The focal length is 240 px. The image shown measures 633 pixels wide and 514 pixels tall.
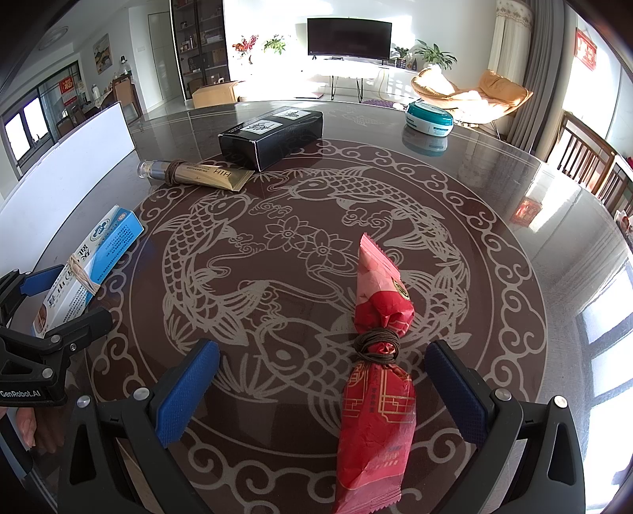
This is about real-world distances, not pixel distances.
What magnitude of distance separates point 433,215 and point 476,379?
13.9 centimetres

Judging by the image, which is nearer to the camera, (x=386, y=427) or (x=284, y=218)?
(x=386, y=427)

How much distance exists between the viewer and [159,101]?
2806 millimetres

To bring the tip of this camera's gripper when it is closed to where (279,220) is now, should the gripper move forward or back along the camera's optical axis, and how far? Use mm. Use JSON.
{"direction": "forward", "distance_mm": 42}

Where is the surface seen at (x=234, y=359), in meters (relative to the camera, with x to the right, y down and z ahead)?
(-0.044, 0.045, 0.113)

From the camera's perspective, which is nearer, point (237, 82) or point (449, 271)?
point (449, 271)

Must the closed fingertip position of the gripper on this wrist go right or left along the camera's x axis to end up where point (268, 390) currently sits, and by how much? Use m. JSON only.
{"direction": "left", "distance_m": 0.026}

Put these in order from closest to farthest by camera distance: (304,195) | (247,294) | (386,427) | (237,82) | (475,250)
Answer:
(386,427) → (247,294) → (475,250) → (304,195) → (237,82)

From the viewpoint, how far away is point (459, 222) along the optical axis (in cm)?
17.4

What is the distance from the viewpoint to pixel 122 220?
142 millimetres

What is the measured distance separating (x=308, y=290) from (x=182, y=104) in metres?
3.963

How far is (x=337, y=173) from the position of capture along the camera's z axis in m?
0.209

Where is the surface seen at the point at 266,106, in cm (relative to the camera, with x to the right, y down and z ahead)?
(-9.7, -29.3, 35.6)

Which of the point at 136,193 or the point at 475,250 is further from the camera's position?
the point at 136,193

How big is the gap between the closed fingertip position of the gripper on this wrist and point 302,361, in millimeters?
20

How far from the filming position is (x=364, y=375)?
8.9 centimetres

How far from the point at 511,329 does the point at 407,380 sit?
98mm

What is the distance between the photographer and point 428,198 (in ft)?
0.626

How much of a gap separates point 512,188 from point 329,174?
23.1cm

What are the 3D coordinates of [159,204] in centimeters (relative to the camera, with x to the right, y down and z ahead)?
(-15.5, -6.4, 19.1)

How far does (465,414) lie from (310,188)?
0.187 metres

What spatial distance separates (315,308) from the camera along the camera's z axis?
13.1 cm

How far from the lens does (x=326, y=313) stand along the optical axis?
0.129 m

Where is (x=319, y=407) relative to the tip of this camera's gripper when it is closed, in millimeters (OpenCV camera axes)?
(-2, 26, -29)

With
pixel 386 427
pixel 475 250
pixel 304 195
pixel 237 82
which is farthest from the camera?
pixel 237 82

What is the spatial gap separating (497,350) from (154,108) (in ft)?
16.365

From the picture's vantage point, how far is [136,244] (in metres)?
0.161
